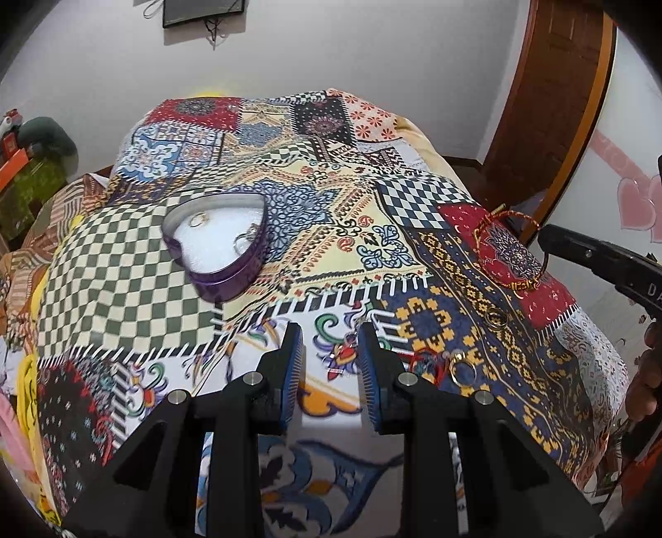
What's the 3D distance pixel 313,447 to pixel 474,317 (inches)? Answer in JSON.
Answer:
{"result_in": 5.9}
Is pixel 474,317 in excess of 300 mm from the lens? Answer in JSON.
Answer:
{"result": false}
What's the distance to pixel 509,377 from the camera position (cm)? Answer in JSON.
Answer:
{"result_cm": 13.2}
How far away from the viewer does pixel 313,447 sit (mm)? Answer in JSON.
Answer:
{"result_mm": 95}
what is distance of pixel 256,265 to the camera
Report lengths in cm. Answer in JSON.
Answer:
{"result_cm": 19.6}
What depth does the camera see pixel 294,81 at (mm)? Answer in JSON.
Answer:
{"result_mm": 1091}
